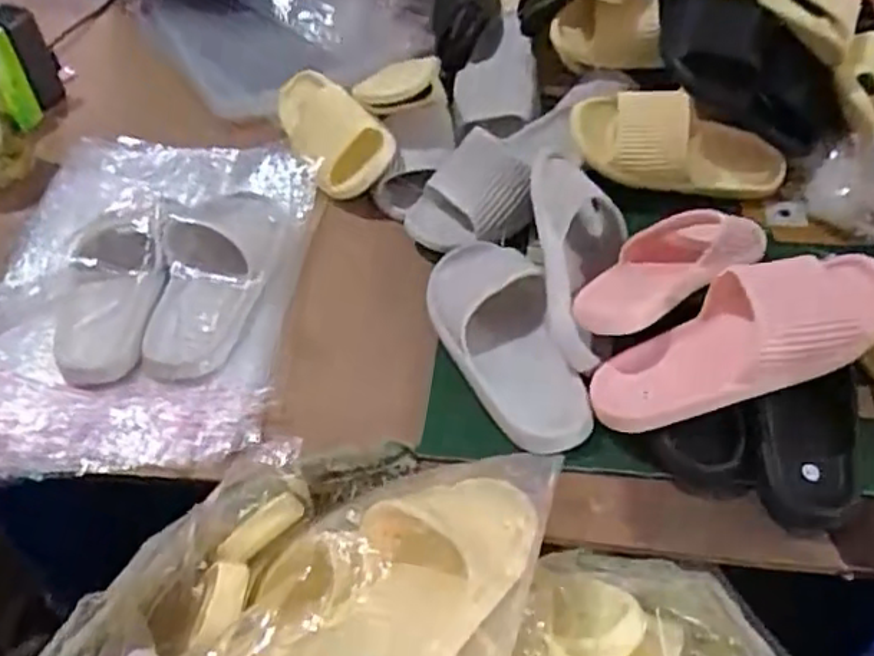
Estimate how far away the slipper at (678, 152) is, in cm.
92.8
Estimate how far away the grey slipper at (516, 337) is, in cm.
79.7
